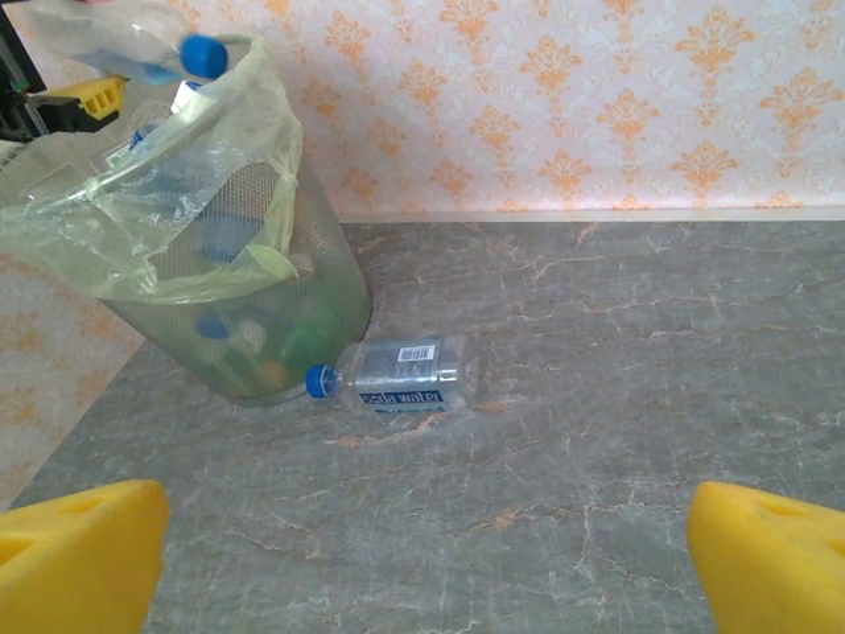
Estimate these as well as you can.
Operator: Along the approach axis only, how far from the fingertips to the blue cap seen at x=203, y=56? I need it in centimetres. Format: JSON
Robot: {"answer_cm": 36.5}
Operator: Is moving up or moving down in the wrist cam view what aims the gripper at the blue cap seen at x=203, y=56? Format: JSON
Robot: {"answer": "up"}
Operator: What's the approach-axis offset to the bottle seen at x=424, y=375 from the fingertips? I need it in centimetres. Format: JSON
Robot: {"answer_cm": 29.8}
